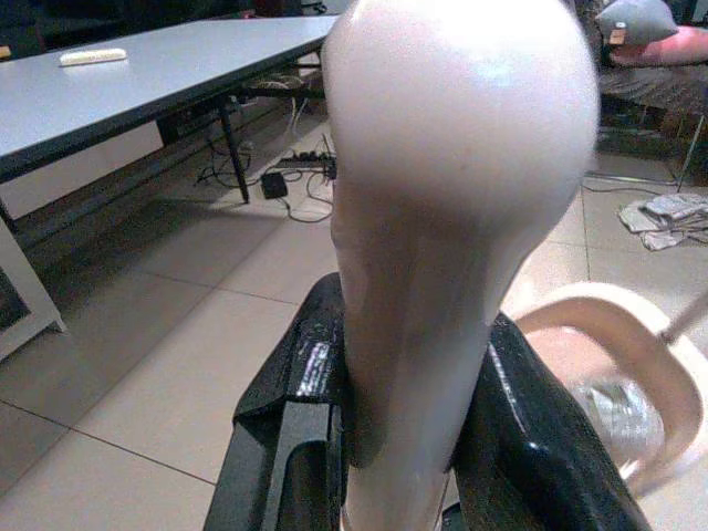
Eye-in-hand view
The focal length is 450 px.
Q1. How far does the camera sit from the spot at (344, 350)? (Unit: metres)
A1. about 0.065 m

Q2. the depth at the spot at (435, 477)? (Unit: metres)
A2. about 0.078 m

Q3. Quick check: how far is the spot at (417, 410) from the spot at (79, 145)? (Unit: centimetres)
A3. about 65.3 cm

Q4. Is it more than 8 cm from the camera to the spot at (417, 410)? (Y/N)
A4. N

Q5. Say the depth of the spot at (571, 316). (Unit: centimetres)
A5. about 56.9 cm

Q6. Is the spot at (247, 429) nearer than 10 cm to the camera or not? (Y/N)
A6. Y

